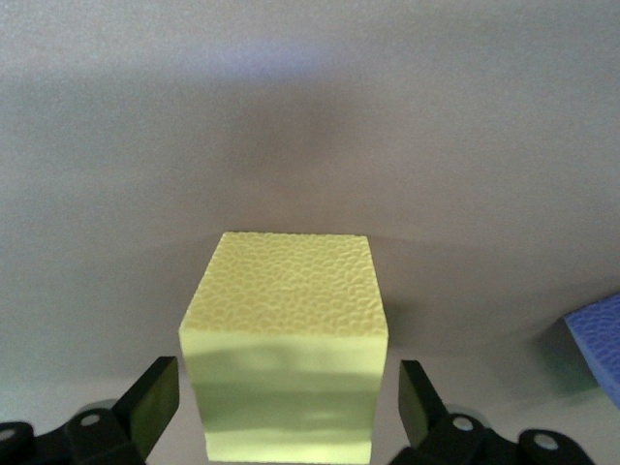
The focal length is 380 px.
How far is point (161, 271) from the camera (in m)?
0.16
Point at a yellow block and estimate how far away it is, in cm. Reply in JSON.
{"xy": [283, 333], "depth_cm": 10.5}
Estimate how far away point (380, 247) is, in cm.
15.7
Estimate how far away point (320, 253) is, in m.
0.14
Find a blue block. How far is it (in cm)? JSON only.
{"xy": [595, 324], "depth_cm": 16.2}
